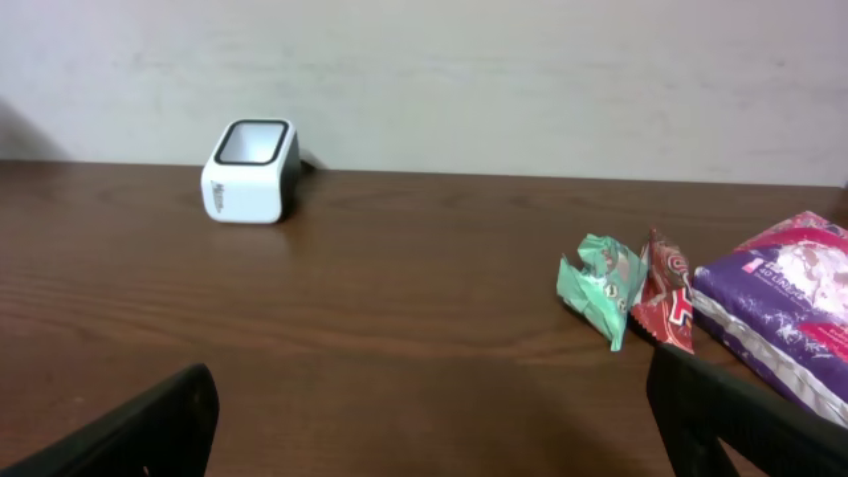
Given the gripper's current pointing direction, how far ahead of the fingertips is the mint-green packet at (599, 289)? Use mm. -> 209
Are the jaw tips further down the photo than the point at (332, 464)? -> No
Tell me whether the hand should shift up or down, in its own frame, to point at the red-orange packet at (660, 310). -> down
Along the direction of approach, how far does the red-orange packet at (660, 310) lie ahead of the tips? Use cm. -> 19
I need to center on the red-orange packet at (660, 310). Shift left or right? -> right
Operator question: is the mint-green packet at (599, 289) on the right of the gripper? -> Yes
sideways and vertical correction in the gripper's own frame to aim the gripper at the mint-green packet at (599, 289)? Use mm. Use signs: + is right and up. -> [135, -100]
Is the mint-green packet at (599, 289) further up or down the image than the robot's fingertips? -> Up
